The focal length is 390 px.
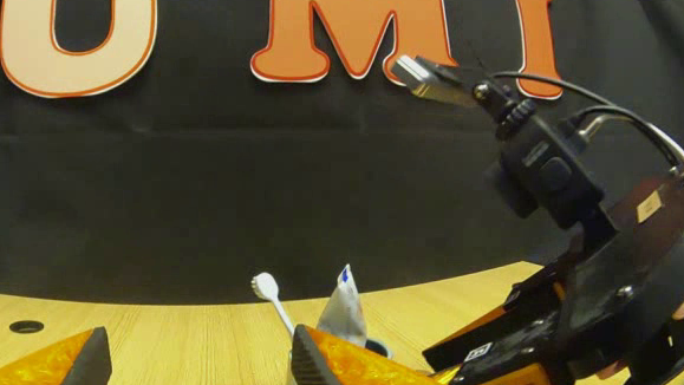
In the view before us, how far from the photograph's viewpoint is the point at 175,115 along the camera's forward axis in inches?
19.49

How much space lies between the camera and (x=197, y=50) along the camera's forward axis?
19.10 inches

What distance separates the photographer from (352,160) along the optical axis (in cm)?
61.1

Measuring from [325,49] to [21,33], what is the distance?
1.596ft

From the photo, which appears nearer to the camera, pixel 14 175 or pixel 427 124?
pixel 14 175

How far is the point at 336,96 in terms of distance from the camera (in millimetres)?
580

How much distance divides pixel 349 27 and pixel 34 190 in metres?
0.584

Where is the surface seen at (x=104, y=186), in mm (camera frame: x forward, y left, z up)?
(478, 347, 8)

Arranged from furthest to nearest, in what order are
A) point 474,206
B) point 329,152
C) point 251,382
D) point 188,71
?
point 474,206 → point 329,152 → point 188,71 → point 251,382

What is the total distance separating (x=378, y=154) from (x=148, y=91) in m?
0.380

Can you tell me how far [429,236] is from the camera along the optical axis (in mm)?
699

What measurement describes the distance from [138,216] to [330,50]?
41.9 cm

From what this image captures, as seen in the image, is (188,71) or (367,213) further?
(367,213)

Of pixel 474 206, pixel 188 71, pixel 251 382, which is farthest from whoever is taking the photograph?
pixel 474 206

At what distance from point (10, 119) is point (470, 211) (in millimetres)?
838

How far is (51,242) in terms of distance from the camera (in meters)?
0.461

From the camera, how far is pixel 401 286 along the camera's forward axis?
704mm

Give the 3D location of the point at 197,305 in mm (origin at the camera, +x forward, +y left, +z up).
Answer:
(573, 226, -218)

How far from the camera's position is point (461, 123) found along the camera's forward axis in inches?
26.71

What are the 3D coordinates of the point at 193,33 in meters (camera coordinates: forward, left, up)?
(0.477, 0.202, 0.267)

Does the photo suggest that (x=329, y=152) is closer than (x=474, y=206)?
Yes

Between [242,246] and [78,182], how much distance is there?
282 millimetres

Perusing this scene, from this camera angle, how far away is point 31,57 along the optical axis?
38.7 cm
